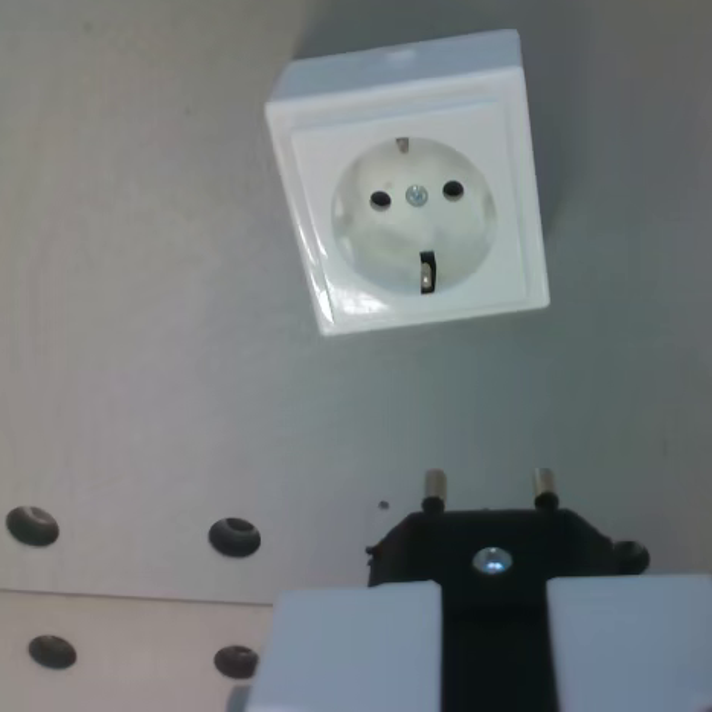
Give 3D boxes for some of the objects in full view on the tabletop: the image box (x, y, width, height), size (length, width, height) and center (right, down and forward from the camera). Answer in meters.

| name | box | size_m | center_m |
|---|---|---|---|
| white power socket | [267, 30, 282, 304] | [0.061, 0.059, 0.052] | [0.017, -0.047, 0.244] |

